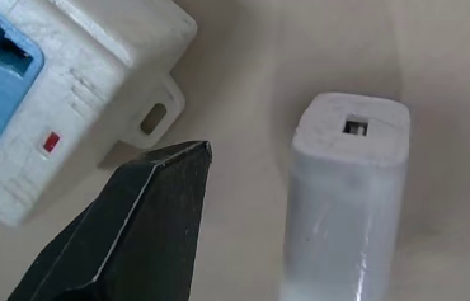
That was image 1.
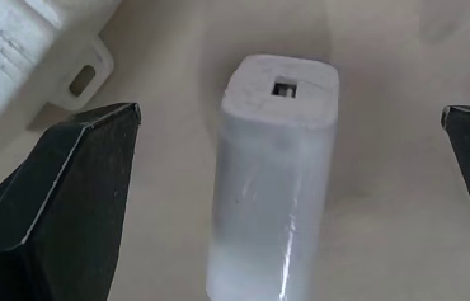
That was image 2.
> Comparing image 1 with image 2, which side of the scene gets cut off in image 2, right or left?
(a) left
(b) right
a
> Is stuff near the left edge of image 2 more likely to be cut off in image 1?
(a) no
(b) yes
a
